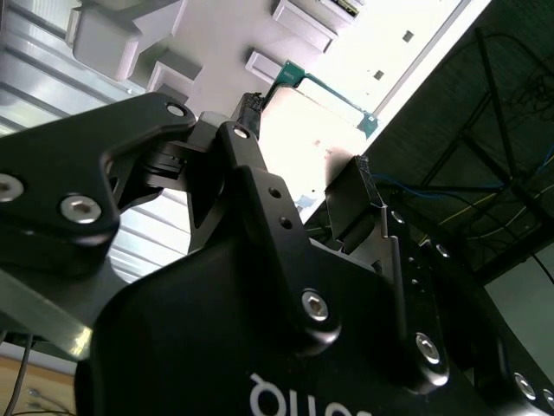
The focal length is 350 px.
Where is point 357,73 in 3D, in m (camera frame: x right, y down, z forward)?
(0.078, -0.128, 0.327)

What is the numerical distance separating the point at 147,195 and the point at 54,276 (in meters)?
0.047

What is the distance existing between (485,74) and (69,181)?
134.3 centimetres

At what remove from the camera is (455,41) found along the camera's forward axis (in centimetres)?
30.6

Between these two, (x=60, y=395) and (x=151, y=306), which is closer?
(x=151, y=306)

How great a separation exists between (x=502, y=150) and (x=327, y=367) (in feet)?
4.881

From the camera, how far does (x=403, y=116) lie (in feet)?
3.957

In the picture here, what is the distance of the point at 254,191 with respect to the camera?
0.284ft

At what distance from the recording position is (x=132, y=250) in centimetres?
46.9

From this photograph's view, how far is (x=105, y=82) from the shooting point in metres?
0.333

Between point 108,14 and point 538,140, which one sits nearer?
point 108,14

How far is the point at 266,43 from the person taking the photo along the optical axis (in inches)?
11.99

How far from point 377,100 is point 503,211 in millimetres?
1401

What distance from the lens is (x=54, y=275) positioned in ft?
0.201

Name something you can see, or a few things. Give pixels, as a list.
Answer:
- cpu (325,87)

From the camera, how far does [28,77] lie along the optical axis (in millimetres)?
330

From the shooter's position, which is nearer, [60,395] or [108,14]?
[108,14]

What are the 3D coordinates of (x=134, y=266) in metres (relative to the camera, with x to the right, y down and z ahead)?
(-0.200, 0.085, 0.488)
